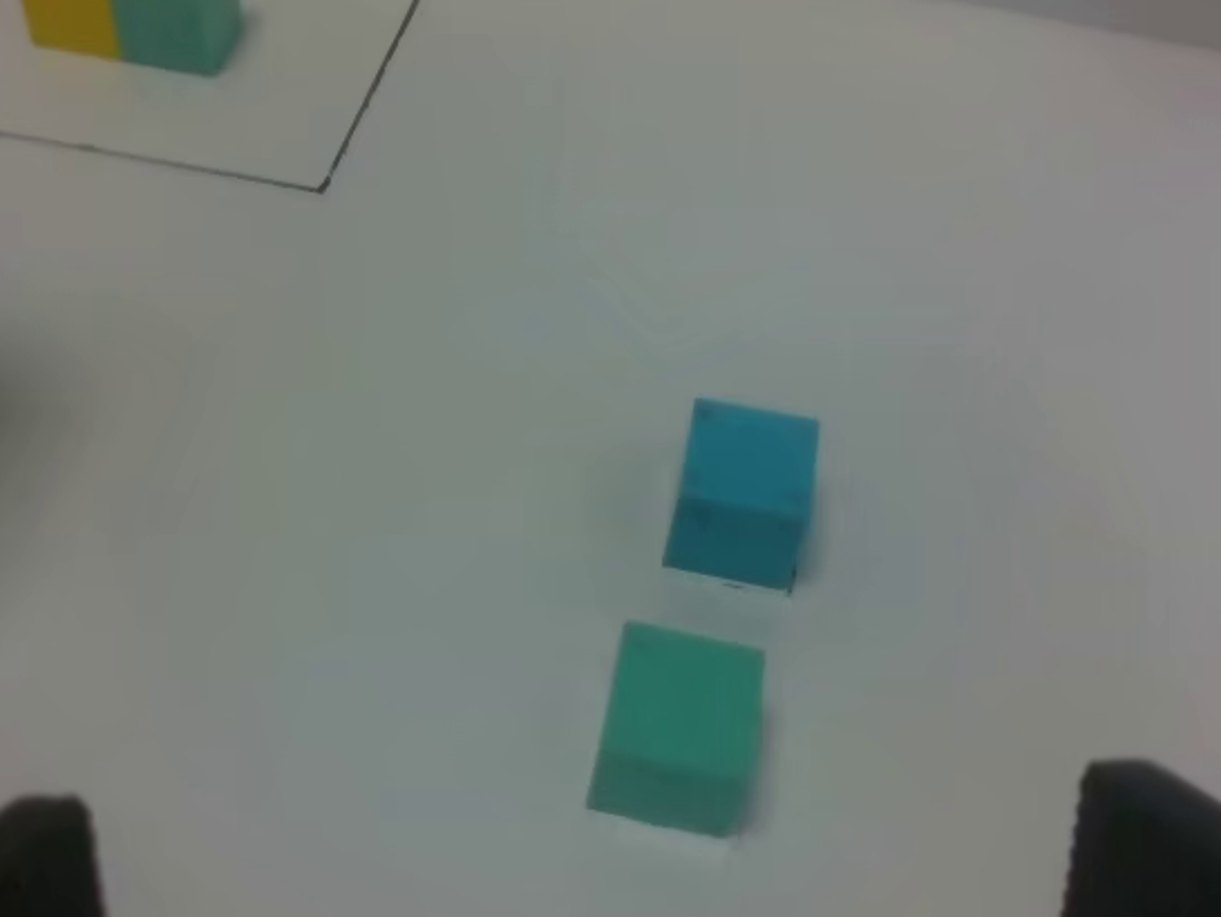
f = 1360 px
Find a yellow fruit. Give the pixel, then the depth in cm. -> The camera can't see the yellow fruit from here.
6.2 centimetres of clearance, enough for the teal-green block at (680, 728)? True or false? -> True
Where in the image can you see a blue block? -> (748, 493)
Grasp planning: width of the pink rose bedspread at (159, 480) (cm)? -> I can't see the pink rose bedspread here.
